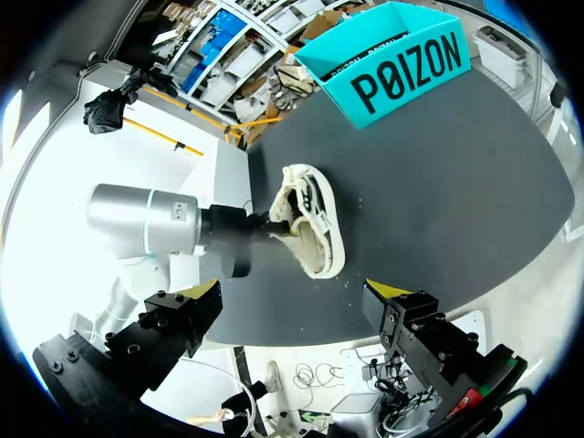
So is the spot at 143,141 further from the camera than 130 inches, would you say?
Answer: No
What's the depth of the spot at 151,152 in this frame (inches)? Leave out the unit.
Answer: 58.6
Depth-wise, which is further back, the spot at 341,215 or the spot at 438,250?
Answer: spot at 341,215
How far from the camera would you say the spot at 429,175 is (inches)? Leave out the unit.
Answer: 10.8
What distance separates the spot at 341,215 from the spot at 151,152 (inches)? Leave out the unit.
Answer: 78.6
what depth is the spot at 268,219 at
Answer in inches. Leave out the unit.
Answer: 13.3
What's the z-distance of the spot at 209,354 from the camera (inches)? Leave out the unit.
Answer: 54.5
